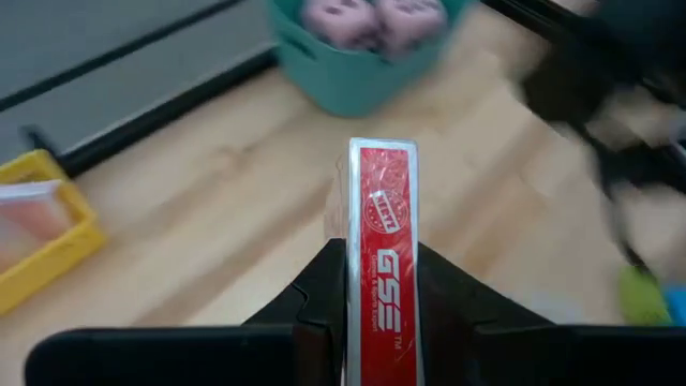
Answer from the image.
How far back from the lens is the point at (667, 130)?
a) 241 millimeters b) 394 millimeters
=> a)
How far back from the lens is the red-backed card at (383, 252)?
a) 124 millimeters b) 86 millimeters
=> b)
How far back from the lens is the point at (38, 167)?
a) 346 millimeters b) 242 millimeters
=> a)
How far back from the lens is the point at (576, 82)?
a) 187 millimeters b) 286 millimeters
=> a)
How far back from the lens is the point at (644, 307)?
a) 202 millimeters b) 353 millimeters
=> b)
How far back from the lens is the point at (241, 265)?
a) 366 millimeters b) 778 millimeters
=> a)
